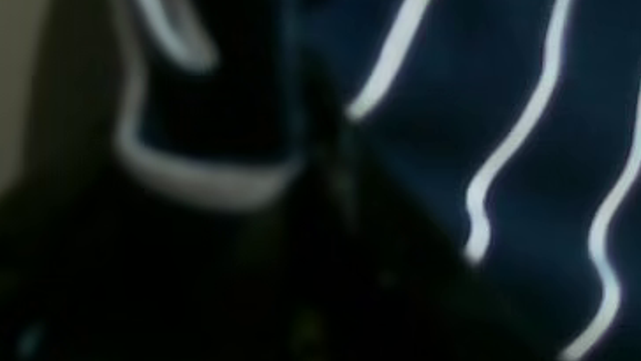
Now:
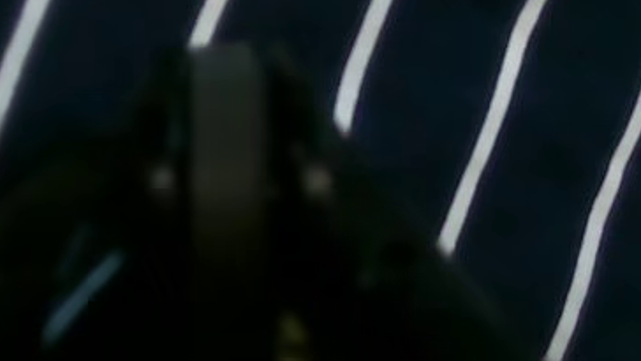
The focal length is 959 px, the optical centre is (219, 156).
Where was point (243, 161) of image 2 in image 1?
on the gripper
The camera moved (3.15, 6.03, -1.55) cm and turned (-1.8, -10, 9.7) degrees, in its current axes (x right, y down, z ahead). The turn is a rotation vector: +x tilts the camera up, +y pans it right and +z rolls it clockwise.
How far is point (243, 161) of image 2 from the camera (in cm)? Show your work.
Same point in image 1: it moves with the camera, so can't triangulate
Estimated depth ≈ 9.8 cm
